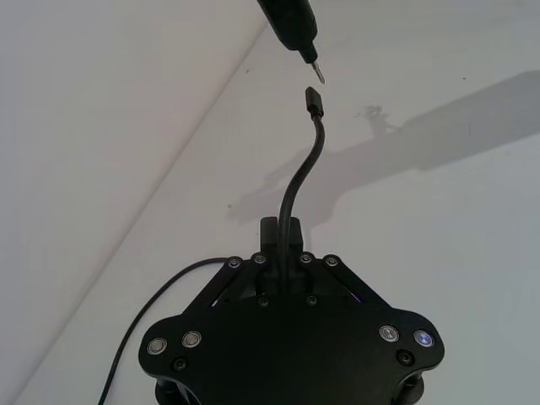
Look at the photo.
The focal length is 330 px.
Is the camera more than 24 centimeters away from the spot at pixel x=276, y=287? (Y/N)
N.

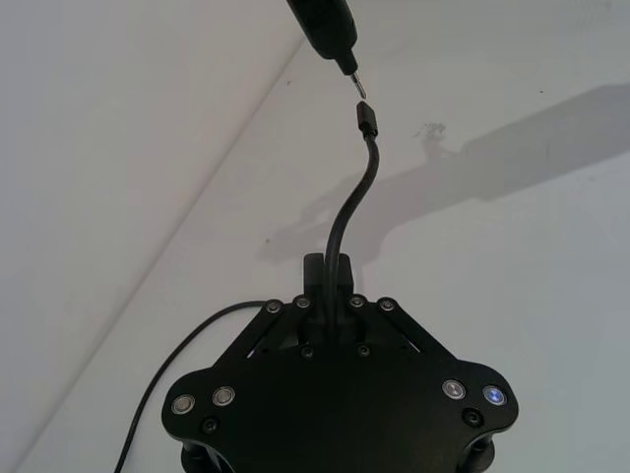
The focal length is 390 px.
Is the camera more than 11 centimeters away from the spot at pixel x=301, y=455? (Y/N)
N.

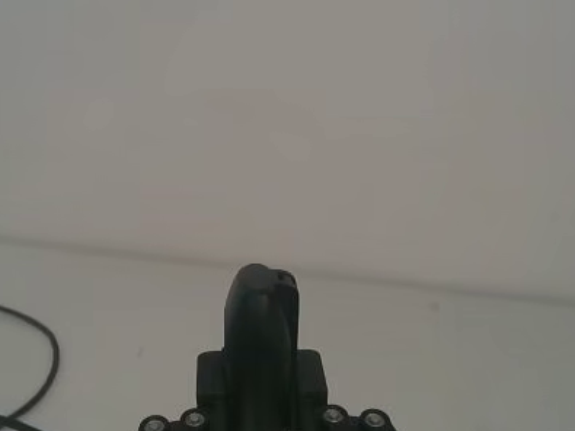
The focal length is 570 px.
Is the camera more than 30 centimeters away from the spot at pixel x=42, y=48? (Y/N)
Y.

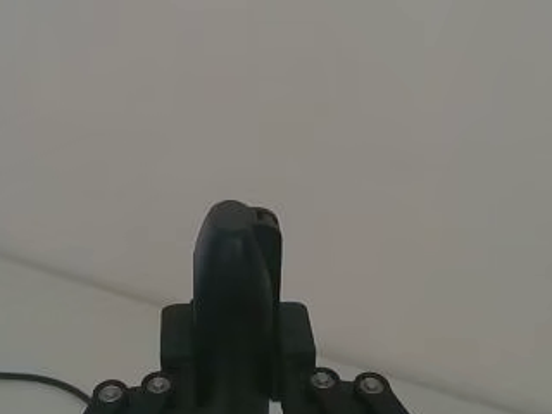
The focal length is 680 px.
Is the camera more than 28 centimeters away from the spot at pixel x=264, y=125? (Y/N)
Y.

